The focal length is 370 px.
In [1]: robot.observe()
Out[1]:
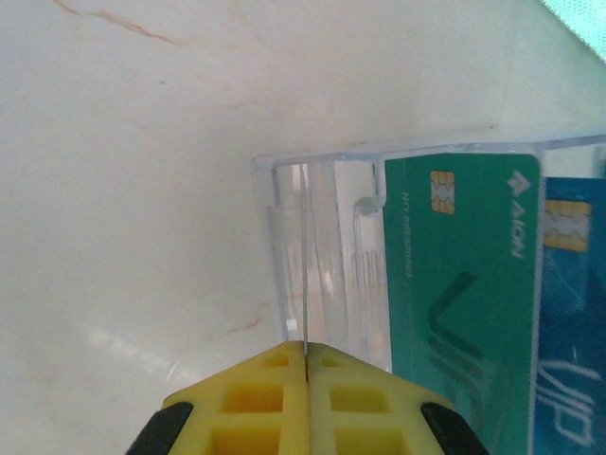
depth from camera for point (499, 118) It's roughly 15.0 centimetres from the lens.
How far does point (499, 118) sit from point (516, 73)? My estimate is 1.8 centimetres.
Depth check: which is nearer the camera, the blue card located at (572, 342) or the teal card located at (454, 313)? The nearer one is the blue card.
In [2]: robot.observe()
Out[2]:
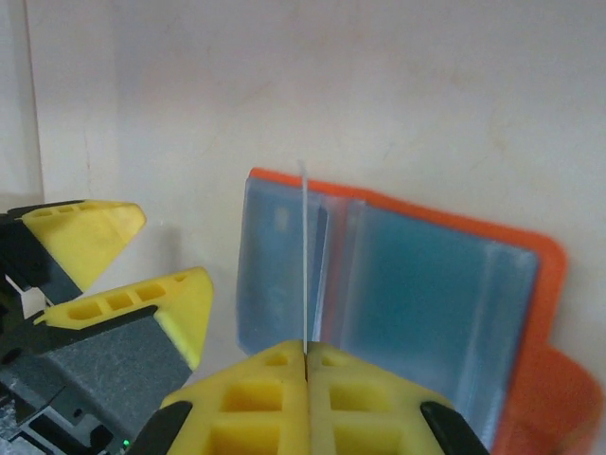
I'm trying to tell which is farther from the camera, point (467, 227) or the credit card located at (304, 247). The more distant is the credit card located at (304, 247).
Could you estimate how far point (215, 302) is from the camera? Around 24.2 centimetres.
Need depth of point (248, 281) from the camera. It's 20.5 centimetres away.
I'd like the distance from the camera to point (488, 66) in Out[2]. 11.5 centimetres.
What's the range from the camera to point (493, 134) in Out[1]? Close to 15.1 centimetres.
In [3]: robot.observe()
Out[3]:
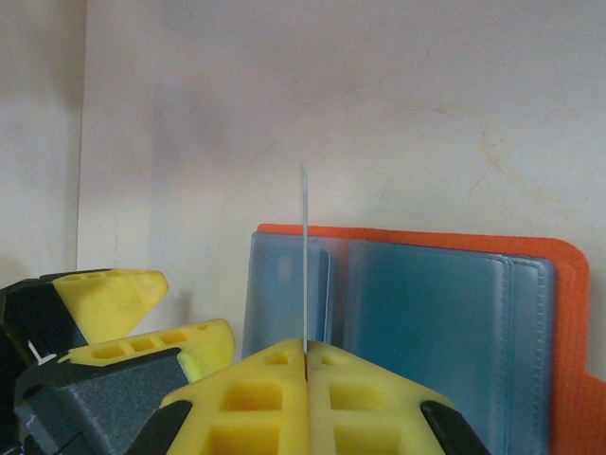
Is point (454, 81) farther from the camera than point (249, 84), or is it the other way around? It's point (249, 84).
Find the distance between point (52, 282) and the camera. Point (52, 282) sits about 21.6 centimetres away.
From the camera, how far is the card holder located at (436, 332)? About 11.4 centimetres from the camera.
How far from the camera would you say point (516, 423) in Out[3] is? Looks like 9.7 centimetres.
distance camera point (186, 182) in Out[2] It's roughly 24.9 centimetres from the lens.
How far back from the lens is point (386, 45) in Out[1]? Point (386, 45) in Out[1] sits about 13.6 centimetres away.
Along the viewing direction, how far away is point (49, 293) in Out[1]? About 14.0 centimetres from the camera.
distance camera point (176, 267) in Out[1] Its depth is about 14.4 centimetres.
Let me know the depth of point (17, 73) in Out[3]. It's about 54.8 centimetres away.
